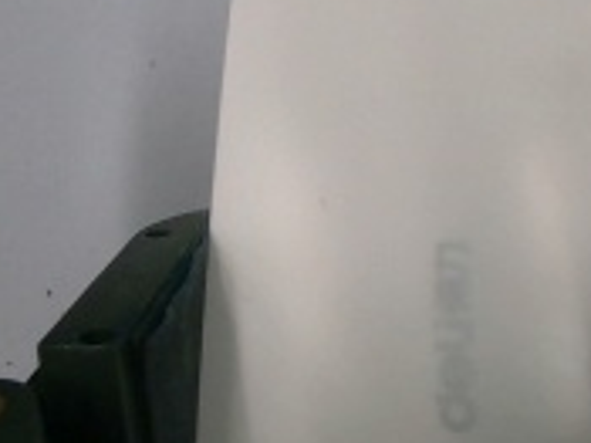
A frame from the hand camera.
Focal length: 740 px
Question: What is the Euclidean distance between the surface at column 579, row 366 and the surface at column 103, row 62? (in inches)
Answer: 4.4

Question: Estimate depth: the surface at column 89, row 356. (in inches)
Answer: 2.7

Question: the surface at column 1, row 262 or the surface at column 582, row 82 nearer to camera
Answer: surface at column 582, row 82

